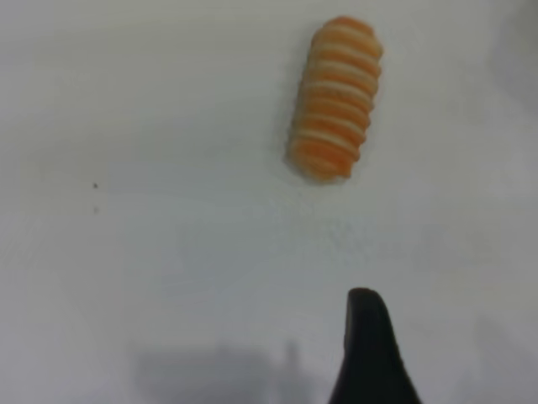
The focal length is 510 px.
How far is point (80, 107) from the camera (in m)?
0.403
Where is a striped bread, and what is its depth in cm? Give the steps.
Position in the image: (339, 86)
Edge pixels: (316, 179), (356, 20)
Size in the image = sqrt((356 - 316)^2 + (179 - 20)^2) = 164 px
True size ≈ 11.5 cm
Depth = focal length * true size / size in the image = 510 * 11.5 / 164 = 35.8 cm
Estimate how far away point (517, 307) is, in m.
0.387
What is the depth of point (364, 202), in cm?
40.3
